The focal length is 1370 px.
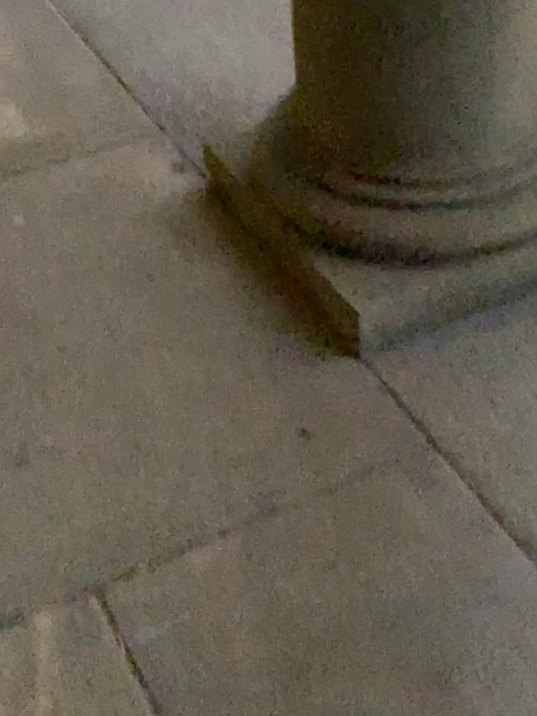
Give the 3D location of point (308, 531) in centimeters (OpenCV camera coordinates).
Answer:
(5, 23, 185)

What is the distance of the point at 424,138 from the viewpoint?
2069 millimetres

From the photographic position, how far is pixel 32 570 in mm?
1826

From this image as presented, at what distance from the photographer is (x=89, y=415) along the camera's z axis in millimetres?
2045

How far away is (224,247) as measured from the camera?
7.69 feet

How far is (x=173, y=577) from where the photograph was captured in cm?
180

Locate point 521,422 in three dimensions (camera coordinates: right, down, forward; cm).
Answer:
(37, 9, 199)

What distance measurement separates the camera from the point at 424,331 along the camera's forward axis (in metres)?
2.14

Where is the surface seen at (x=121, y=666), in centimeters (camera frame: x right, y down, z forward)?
(-17, 37, 171)

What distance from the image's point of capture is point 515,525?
6.05 ft

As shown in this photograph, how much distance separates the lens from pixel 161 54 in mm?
2882

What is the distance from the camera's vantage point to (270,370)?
210cm
